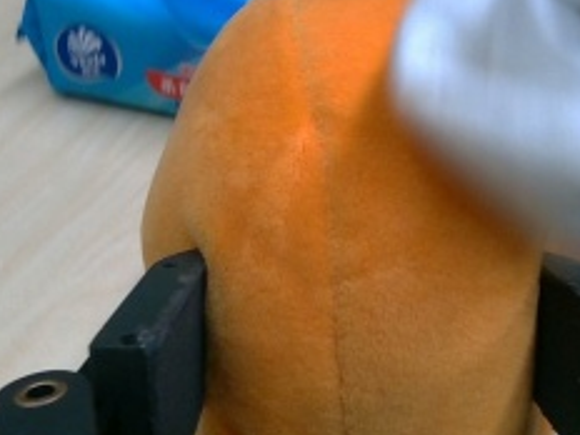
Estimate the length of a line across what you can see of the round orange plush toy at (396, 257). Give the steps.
Real span: about 4.8 cm
Endpoints: (209, 310), (512, 225)
Span in pixels = sqrt((512 - 209)^2 + (310 - 225)^2) = 315 px
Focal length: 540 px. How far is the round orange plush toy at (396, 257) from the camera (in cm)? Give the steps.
Depth = focal length * real span / span in pixels = 540 * 4.8 / 315 = 8.2 cm
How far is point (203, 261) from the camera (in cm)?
8.8
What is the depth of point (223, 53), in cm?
9.1
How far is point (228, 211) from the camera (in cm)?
8.4
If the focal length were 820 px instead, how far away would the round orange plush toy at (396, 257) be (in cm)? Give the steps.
Depth = focal length * real span / span in pixels = 820 * 4.8 / 315 = 12.5 cm
